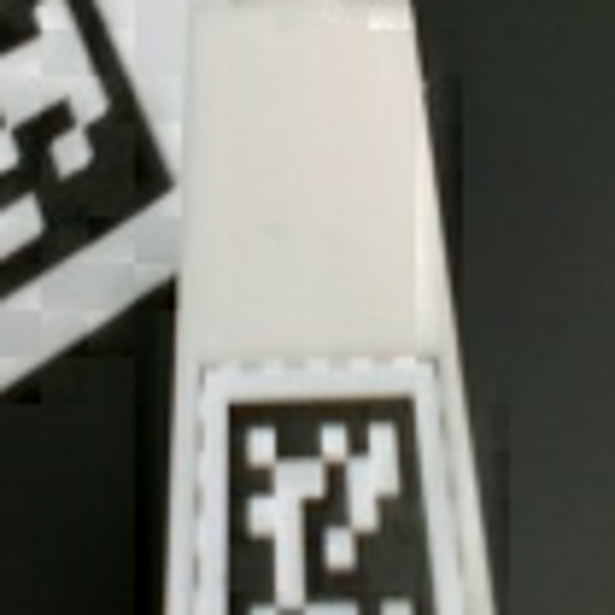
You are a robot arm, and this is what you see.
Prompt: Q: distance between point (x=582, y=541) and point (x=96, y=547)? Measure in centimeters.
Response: roughly 7.6 cm

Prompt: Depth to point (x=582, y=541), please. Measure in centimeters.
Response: roughly 14.7 cm

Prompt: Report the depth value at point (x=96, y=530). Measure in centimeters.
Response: roughly 14.2 cm

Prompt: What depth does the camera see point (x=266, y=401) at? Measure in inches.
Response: roughly 3.7 in

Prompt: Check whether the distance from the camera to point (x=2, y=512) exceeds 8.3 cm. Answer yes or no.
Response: yes

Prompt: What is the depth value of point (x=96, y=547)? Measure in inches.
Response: roughly 5.5 in

